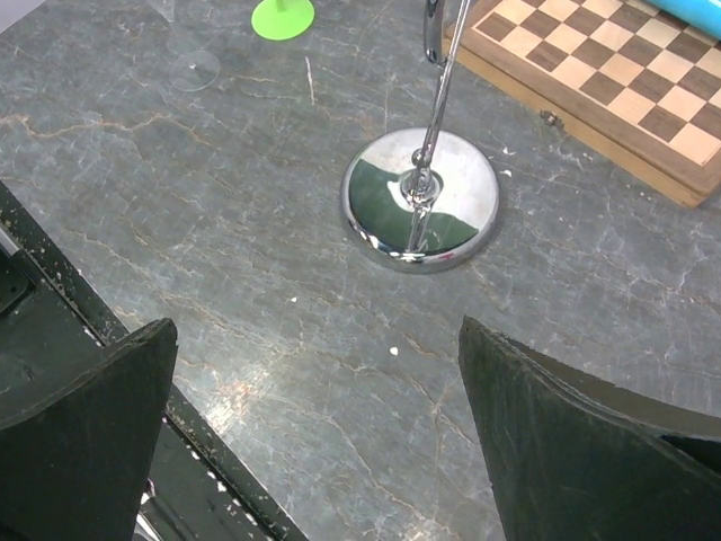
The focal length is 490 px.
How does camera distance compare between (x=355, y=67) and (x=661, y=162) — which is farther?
(x=355, y=67)

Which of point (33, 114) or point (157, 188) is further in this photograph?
point (33, 114)

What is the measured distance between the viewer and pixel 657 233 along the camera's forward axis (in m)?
0.442

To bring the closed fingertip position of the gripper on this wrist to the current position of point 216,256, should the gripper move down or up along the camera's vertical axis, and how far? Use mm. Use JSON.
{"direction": "up", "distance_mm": 31}

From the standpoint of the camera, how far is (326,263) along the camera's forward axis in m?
0.442

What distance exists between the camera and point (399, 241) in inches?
16.80

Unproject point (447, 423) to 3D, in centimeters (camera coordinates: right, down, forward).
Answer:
(6.7, 12.0, 38.7)

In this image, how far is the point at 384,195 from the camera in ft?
1.454

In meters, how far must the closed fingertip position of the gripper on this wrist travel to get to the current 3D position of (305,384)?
0.266

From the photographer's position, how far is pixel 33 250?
46.1 cm

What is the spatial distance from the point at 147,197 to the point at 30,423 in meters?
0.449

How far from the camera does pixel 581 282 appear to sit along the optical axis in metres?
0.428

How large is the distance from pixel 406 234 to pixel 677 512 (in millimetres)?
370

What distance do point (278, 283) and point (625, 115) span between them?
351 millimetres

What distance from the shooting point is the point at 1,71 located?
55.5 cm

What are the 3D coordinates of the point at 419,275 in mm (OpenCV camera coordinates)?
(51, 5, 435)

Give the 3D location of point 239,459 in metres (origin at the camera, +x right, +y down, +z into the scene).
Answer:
(-0.097, 0.151, 0.380)

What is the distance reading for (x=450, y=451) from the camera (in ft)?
1.241

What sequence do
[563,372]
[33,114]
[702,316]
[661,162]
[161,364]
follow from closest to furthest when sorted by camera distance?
[563,372] → [161,364] → [702,316] → [661,162] → [33,114]

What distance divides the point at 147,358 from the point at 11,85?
2.004 ft

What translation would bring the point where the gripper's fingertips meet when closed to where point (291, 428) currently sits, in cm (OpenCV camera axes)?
(-4.3, 11.0, 23.9)

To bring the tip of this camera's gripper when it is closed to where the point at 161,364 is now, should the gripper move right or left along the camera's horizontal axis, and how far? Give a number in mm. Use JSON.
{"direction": "left", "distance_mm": 42}

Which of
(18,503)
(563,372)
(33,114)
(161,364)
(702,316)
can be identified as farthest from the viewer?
(33,114)

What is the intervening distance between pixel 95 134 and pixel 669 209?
0.575 metres

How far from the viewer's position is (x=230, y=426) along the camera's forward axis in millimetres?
390

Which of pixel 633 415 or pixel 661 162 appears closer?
pixel 633 415

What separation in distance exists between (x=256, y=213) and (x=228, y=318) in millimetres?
107
